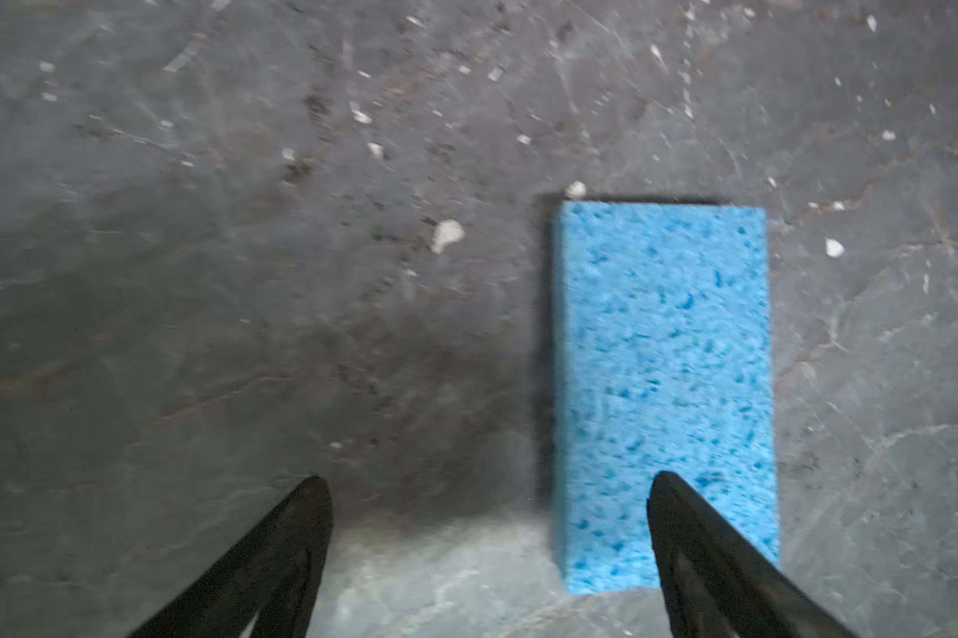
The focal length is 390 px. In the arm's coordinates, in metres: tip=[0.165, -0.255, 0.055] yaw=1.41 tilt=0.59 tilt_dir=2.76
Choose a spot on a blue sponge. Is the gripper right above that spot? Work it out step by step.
Blue sponge: at (663, 289)
Where the gripper would land: (474, 451)
Error right in the image ≈ 0.065 m
Error up in the image ≈ 0.052 m
Image right, in the arm's axes = (cos(yaw), sin(yaw)) = (cos(1.41), sin(1.41)) = (0.160, 0.987)
Image up, in the arm's axes = (-sin(yaw), cos(yaw)) = (-0.987, 0.160)
Move = error right × image right + error up × image up = 0.065 × (0.160, 0.987) + 0.052 × (-0.987, 0.160) = (-0.041, 0.072) m
Target = tip + move = (0.165, -0.255) + (-0.041, 0.072) = (0.124, -0.183) m
Distance to move = √((-0.041)² + 0.072²) = 0.083 m
Lined up (within 0.02 m)? 0.083 ≥ 0.02, so no
